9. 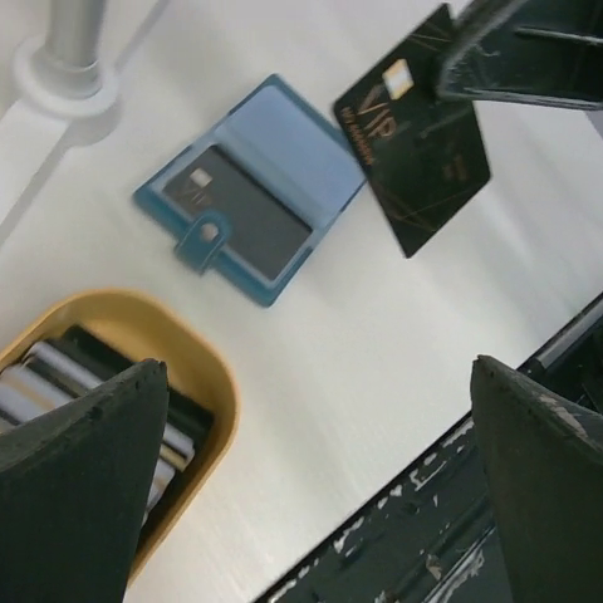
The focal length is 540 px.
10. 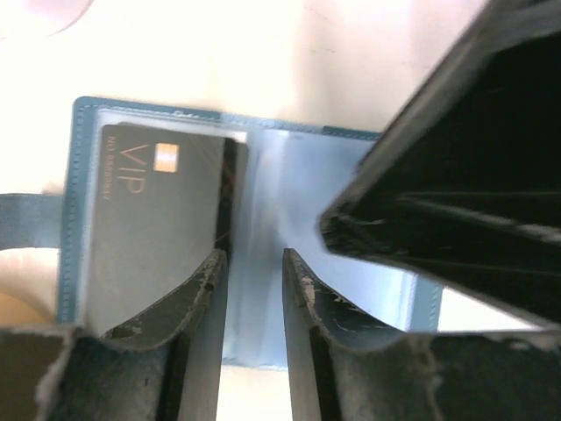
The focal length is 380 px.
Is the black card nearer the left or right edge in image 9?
Right
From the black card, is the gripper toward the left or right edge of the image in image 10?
Right
